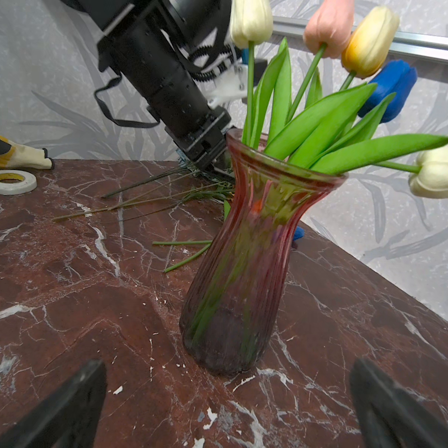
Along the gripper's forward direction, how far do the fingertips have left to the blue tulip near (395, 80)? 6.1 inches
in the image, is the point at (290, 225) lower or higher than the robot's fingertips Higher
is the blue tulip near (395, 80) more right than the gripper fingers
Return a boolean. True
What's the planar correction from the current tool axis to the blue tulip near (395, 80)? Right 5.2 inches; up 3.7 inches
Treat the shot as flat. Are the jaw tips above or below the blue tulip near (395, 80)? Below
